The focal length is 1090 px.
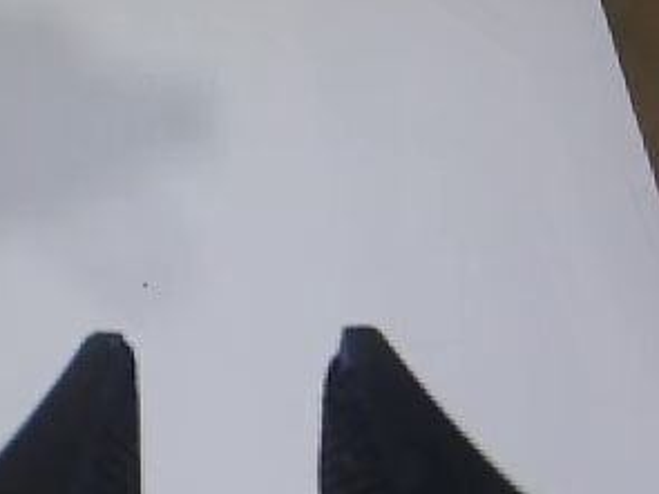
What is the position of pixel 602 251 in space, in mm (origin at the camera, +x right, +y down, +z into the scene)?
(98, 1, 409)

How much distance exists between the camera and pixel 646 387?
0.406 metres

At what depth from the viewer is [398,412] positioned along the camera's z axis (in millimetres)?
99

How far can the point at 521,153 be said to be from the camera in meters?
0.407

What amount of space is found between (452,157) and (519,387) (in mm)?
83

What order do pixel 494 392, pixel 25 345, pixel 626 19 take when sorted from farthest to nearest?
pixel 626 19, pixel 494 392, pixel 25 345

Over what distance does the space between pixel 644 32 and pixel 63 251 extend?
0.987m

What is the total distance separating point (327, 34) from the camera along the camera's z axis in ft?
1.300

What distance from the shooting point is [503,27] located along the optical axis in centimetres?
41.1

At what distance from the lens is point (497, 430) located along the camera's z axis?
1.291ft

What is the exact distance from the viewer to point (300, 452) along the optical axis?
1.244ft

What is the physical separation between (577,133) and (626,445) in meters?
0.111

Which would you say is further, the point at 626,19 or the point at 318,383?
the point at 626,19

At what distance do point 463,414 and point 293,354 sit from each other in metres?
0.062

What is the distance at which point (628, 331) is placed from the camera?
40.7 centimetres

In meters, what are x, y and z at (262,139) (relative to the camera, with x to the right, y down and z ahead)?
(-0.024, -0.038, 0.387)

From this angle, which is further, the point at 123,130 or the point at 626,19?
the point at 626,19

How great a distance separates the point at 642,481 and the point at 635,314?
0.187 ft

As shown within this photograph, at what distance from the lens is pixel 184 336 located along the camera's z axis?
0.375 meters

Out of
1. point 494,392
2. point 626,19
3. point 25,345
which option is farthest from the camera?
point 626,19

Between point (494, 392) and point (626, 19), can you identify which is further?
point (626, 19)

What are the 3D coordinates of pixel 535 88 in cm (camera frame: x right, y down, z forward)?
(7.6, -5.9, 41.0)

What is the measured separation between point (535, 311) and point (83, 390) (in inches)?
12.38
